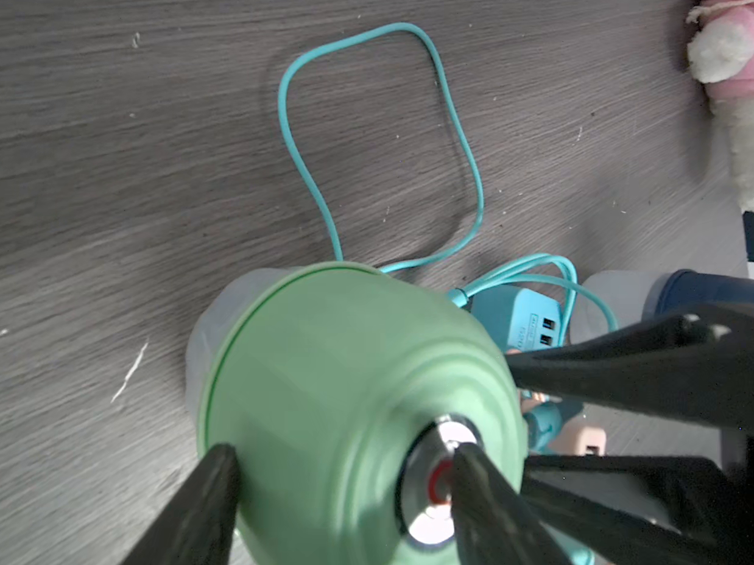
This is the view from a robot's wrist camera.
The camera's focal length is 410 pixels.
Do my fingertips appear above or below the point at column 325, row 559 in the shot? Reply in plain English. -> The fingertips appear above the point at column 325, row 559 in the shot.
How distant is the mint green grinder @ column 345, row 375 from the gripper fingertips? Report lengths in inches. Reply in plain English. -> That's about 1.0 inches.
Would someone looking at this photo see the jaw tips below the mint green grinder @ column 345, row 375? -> Yes.
